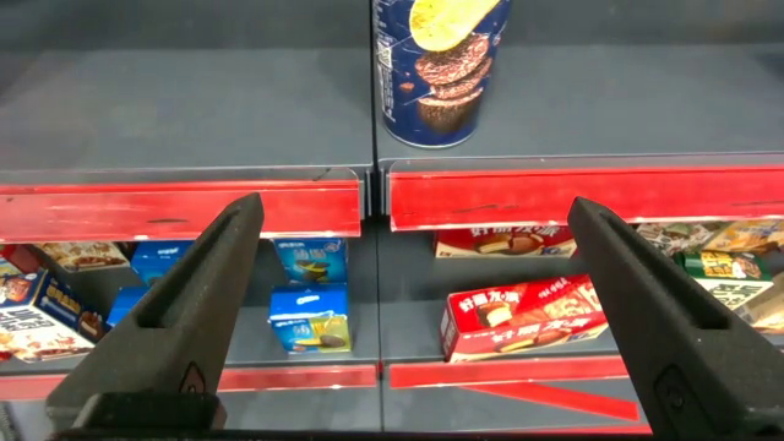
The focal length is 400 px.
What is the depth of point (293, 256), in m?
0.54
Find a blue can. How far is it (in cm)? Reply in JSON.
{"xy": [436, 34], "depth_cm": 20.8}
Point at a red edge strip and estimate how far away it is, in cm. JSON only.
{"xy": [358, 375], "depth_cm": 55.0}
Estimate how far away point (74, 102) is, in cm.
28.9
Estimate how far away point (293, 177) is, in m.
0.26
